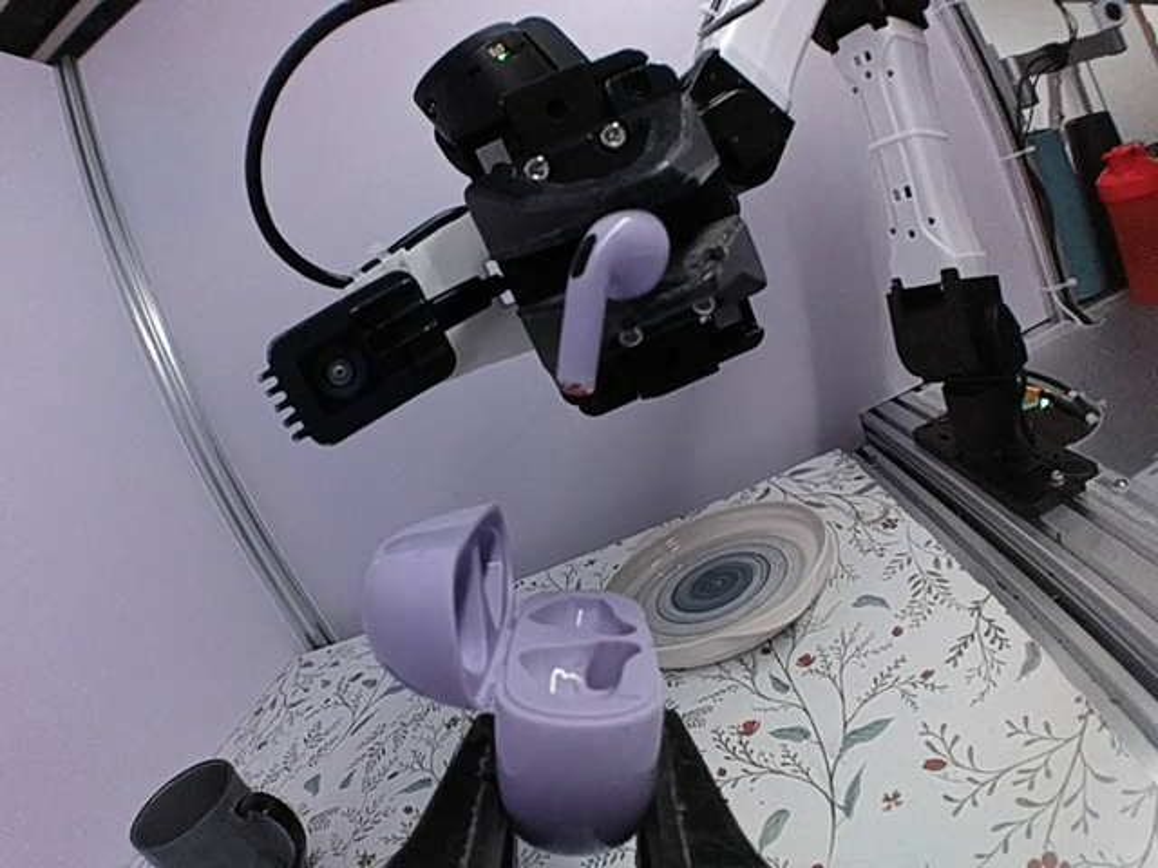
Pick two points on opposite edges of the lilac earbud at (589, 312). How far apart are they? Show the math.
True size ≈ 2.8 cm
Endpoints: (557, 367), (649, 214)
Size in the image = √((649 - 557)² + (367 - 214)²) = 179 px
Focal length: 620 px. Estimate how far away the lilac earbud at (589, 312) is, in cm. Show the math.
Depth = focal length × true size / size in the image = 620 × 2.8 / 179 = 9.7 cm
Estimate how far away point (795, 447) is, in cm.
64.4
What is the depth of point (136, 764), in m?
0.425
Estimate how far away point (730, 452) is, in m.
0.649
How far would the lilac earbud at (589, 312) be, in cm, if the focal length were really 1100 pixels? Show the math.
Depth = focal length × true size / size in the image = 1100 × 2.8 / 179 = 17.2 cm
